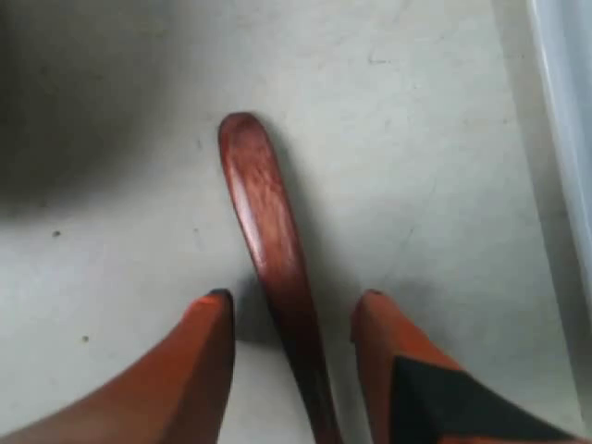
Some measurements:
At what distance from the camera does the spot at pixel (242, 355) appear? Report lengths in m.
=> 0.129 m
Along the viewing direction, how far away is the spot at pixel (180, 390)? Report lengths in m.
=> 0.072 m
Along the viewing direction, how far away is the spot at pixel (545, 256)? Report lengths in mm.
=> 132 mm
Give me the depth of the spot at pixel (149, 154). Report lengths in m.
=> 0.120 m
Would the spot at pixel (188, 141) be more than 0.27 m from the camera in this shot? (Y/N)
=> N
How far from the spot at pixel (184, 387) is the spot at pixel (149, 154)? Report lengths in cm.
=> 6.6 cm
